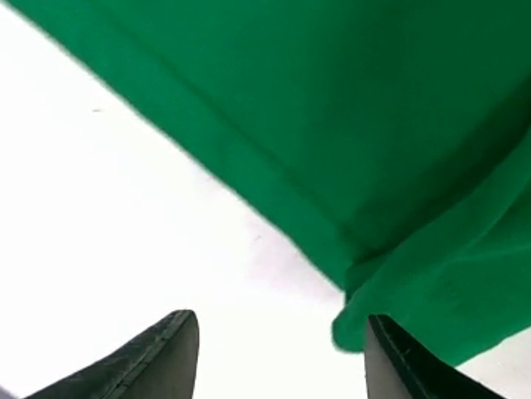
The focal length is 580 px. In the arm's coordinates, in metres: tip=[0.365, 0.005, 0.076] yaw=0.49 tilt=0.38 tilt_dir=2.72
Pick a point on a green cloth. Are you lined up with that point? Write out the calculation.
Green cloth: at (494, 99)
Spot straight below the gripper: (326, 218)
Gap right in the image: about 0.047 m
Gap up in the image: about 0.045 m
Image right, in the arm's axes = (cos(yaw), sin(yaw)) = (cos(0.49), sin(0.49)) = (0.882, 0.471)
Image up, in the arm's axes = (-sin(yaw), cos(yaw)) = (-0.471, 0.882)
Move = gap right * image right + gap up * image up = 0.047 * (0.882, 0.471) + 0.045 * (-0.471, 0.882) = (0.020, 0.062) m
New position = tip + move = (0.365, 0.005) + (0.020, 0.062) = (0.385, 0.067) m
Distance to move = sqrt(0.020^2 + 0.062^2) = 0.065 m
Lined up (within 0.02 m)? 0.065 >= 0.02, so no
